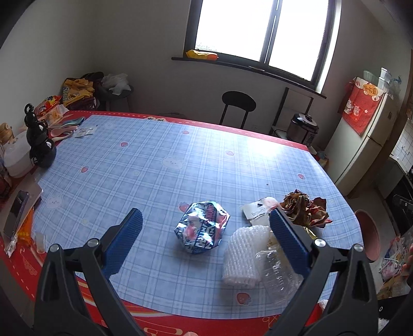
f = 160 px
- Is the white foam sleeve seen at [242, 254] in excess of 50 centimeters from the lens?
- no
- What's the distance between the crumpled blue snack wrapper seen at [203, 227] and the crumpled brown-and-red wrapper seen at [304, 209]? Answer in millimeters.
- 235 millimeters
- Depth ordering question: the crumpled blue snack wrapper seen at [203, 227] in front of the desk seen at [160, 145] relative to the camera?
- yes
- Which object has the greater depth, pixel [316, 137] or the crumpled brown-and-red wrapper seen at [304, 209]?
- pixel [316, 137]
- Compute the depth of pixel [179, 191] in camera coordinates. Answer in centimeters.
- 37.9 centimeters
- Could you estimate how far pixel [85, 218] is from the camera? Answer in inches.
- 10.6 inches
